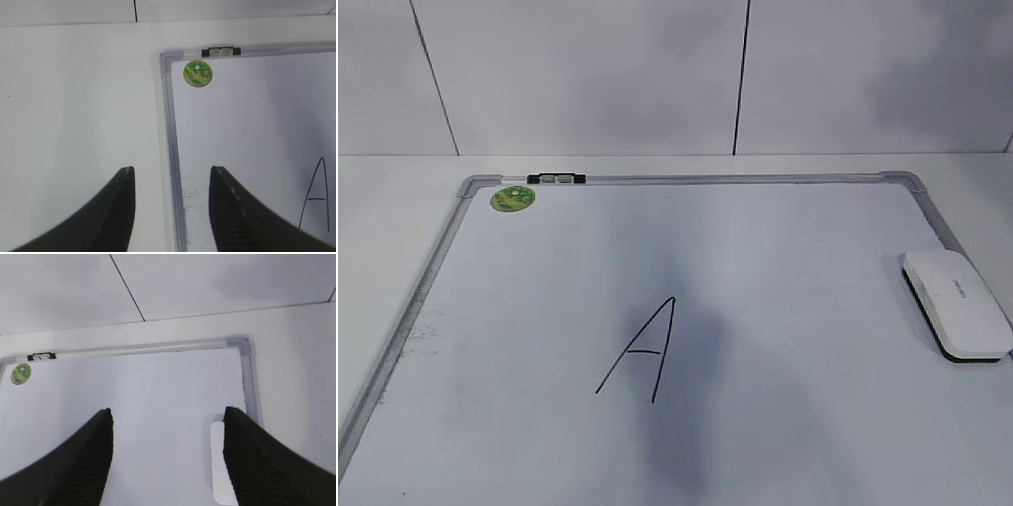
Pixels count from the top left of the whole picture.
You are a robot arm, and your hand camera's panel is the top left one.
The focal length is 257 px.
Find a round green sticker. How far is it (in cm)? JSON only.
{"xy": [198, 72], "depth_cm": 47.7}
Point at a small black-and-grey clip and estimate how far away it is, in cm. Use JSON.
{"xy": [220, 51], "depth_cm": 48.7}
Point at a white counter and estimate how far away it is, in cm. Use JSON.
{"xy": [79, 105], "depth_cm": 45.9}
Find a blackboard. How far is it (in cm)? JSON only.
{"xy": [247, 126], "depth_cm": 45.6}
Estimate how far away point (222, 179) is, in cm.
10.2
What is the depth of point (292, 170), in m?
0.440
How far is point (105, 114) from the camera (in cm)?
45.7
